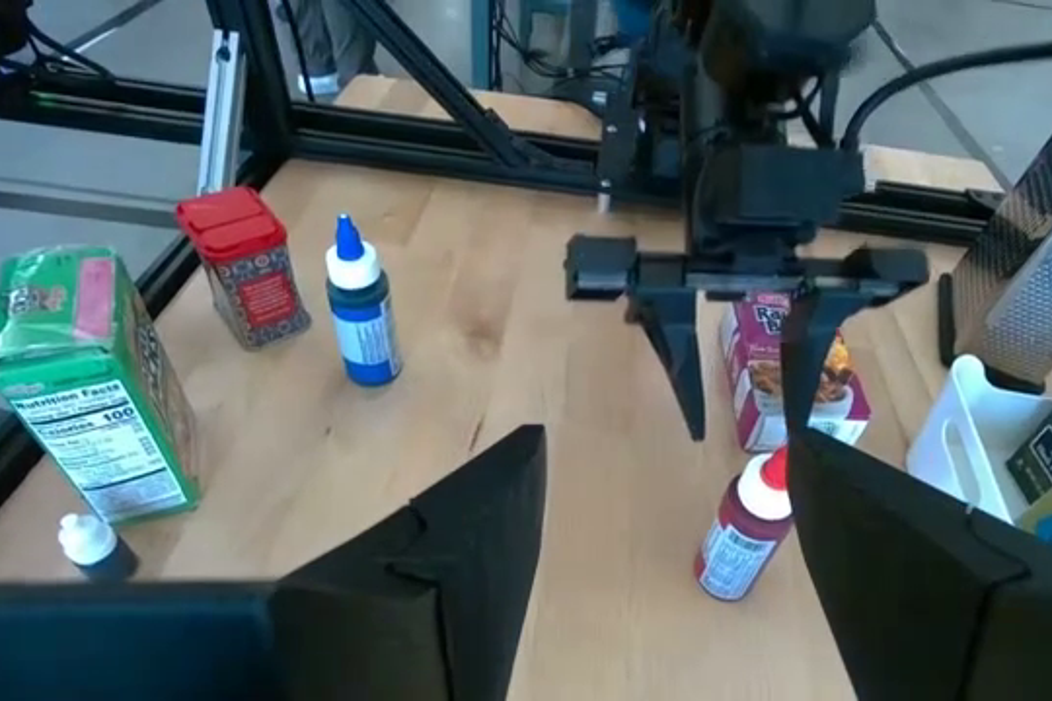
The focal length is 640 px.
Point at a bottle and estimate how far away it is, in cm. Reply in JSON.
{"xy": [359, 302], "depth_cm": 36.0}
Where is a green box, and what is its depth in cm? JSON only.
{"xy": [86, 382], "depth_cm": 25.9}
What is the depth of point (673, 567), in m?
0.351
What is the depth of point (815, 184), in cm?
26.4
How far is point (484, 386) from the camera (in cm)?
42.3
